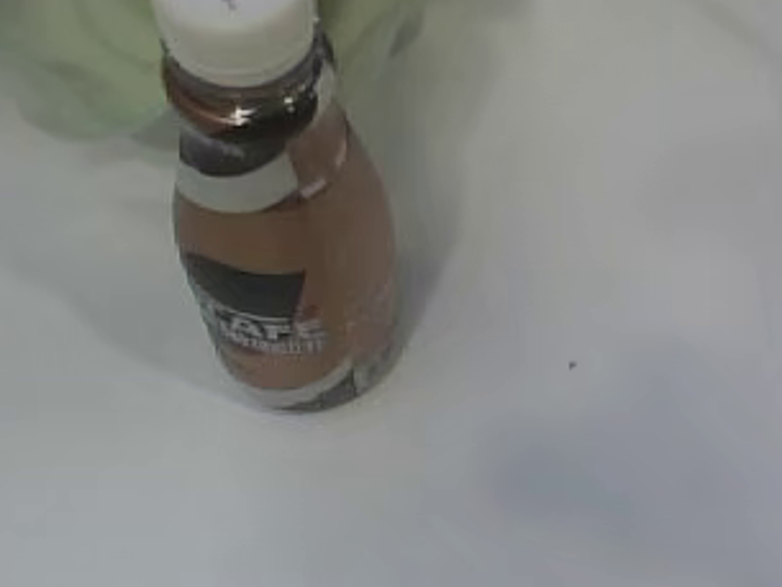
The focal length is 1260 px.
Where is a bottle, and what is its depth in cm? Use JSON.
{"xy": [283, 219], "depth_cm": 30.1}
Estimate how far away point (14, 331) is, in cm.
39.9
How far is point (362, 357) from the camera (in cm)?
36.7
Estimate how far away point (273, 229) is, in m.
0.303
